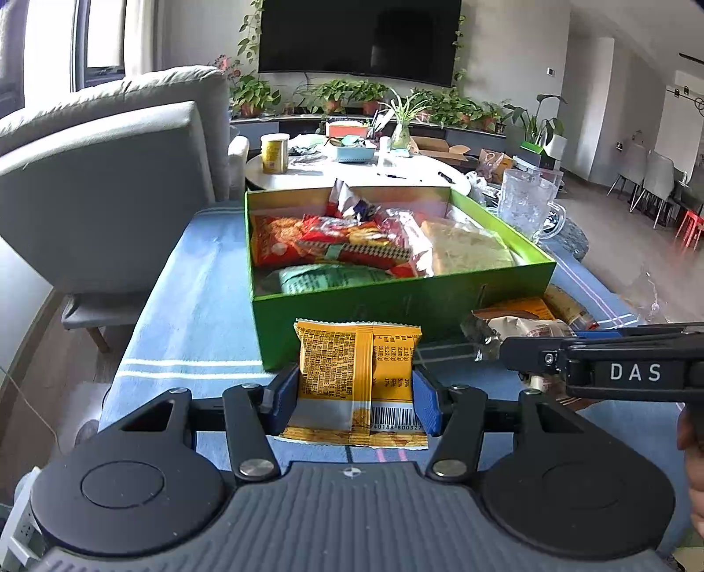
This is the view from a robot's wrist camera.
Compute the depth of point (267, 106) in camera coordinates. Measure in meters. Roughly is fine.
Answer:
The camera is 2.05 meters from point (267, 106).
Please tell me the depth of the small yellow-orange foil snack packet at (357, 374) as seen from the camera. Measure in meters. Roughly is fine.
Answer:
0.13 meters.
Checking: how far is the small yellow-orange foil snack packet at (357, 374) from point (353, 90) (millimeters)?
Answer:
Around 2487 millimeters.
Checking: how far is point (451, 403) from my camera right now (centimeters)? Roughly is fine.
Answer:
The camera is 10 centimeters from point (451, 403).
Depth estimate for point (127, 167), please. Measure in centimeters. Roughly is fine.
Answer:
42 centimeters, roughly.
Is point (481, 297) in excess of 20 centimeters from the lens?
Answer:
Yes.
